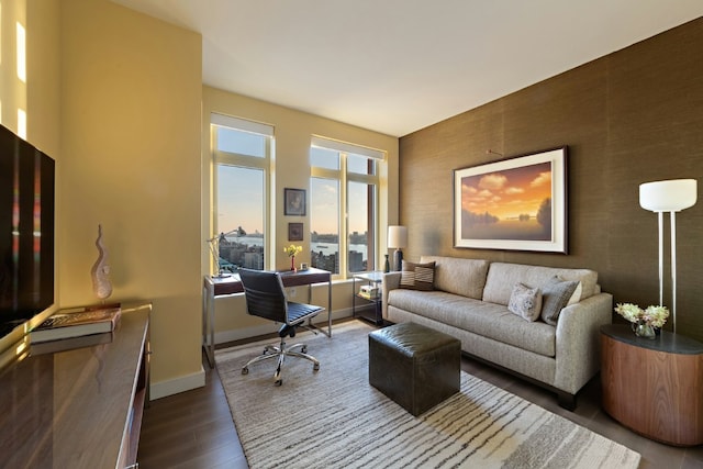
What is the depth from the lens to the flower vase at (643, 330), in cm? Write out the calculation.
Opposite edges: (632, 328), (656, 332)
Actual size parallel to the image plane ~ 16.5 cm
Apparent size = sqrt((656 - 632)**2 + (332 - 328)**2) = 24 px
Focal length ~ 280 px
Depth = focal length * actual size / apparent size = 280 * 16.5 / 24 = 192.5 cm
